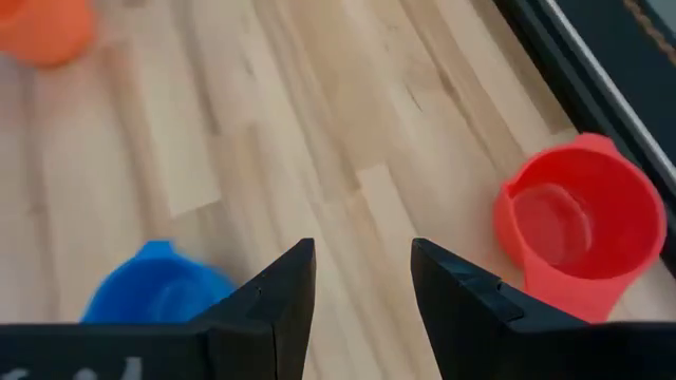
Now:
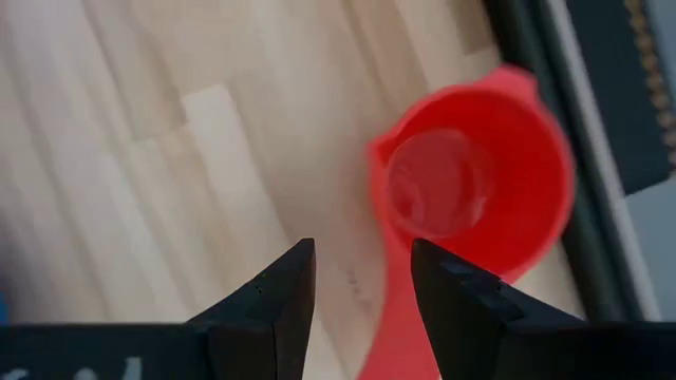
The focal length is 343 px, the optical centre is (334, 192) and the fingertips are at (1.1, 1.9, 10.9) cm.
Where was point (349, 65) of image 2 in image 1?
[467, 147]
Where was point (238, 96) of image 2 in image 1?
[393, 169]
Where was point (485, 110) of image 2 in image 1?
[577, 165]
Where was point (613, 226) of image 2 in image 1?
out of view
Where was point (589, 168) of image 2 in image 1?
out of view
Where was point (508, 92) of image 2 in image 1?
[593, 149]
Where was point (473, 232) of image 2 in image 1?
[587, 258]
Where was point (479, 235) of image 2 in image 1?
[592, 260]
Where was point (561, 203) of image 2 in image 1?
[656, 227]
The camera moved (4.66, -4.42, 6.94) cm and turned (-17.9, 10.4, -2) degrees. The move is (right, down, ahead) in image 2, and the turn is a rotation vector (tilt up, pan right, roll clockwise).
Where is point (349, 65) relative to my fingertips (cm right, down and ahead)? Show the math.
In image 1: (467, 147)
Lens distortion: small
With the camera's turn undone = (467, 147) rotated by (17.9, -10.4, 2) degrees = (411, 39)
Parallax in x = 411 − 349 = 62 px
Pixels from centre = 411 − 334 = 77 px
Depth = (focal length × move right − pixels from centre × move ahead) ÷ parallax = (343 × 4.66 − 77 × 6.94) ÷ 62 = (1598.38 − 534.38) ÷ 62 = 1064 ÷ 62 = 17.2 cm
Right of the camera = (x − centre x) × depth ÷ focal length = (349 − 334) × 17.2 ÷ 343 = 0.8 cm
Down from the camera = (y − centre y) × depth ÷ focal length = (65 − 192) × 17.2 ÷ 343 = -6.4 cm
Offset = (right, down, depth) − fingertips = (0.8, -6.4, 17.2) − (1.1, 1.9, 10.9) = (-0.3, -8.3, 6.3) cm
Between the fingers? no
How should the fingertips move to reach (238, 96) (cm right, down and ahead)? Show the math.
In image 1: (393, 169)
Lens distortion: small
With the camera's turn undone = (393, 169) rotated by (17.9, -10.4, 2) degrees = (334, 57)
Parallax in x = 334 − 238 = 96 px
Pixels from centre = 334 − 334 = 0 px
Depth = (focal length × move right − pixels from centre × move ahead) ÷ parallax = (343 × 4.66 − 0 × 6.94) ÷ 96 = (1598.38 − 0) ÷ 96 = 1598.38 ÷ 96 = 16.6 cm
Right of the camera = (x − centre x) × depth ÷ focal length = (238 − 334) × 16.6 ÷ 343 = -4.6 cm
Down from the camera = (y − centre y) × depth ÷ focal length = (96 − 192) × 16.6 ÷ 343 = -4.6 cm
Offset = (right, down, depth) − fingertips = (-4.6, -4.6, 16.6) − (1.1, 1.9, 10.9) = (-5.7, -6.5, 5.7) cm
Between the fingers? no
